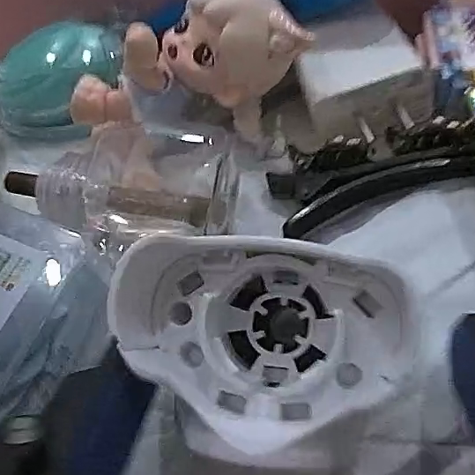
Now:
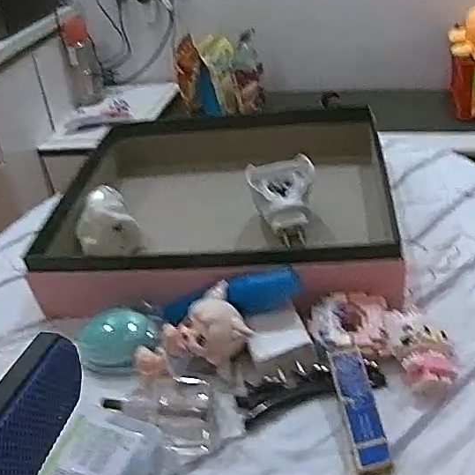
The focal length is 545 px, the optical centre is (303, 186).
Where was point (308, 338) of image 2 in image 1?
[419, 64]
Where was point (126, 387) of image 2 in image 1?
[55, 155]
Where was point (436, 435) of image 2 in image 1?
out of view
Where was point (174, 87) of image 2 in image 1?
out of view
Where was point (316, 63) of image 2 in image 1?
out of view
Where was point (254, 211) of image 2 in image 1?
out of view
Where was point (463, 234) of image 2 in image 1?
out of view
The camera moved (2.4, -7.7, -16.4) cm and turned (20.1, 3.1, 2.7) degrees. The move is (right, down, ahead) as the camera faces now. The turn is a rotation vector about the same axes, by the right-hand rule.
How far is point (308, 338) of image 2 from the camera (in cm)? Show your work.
Match in image 1: (419, 64)
Lens distortion: too large to triangulate
Depth ≈ 33.4 cm
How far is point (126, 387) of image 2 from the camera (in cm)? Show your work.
Match in image 1: (55, 155)
Lens distortion: too large to triangulate
Depth ≈ 33.0 cm
